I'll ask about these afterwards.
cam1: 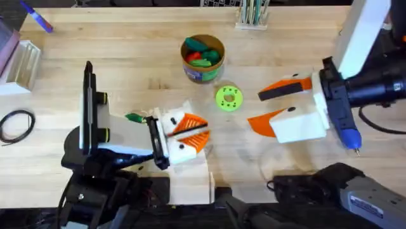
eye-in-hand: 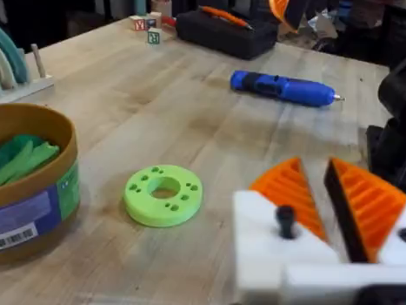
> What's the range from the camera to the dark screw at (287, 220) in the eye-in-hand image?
I'd estimate 10.7 cm.
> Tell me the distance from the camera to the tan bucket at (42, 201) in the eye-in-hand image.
26.6 cm.
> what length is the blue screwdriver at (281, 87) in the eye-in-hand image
It comes to about 24.0 cm.
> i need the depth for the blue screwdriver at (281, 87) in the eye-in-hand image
Estimated at 61.6 cm.
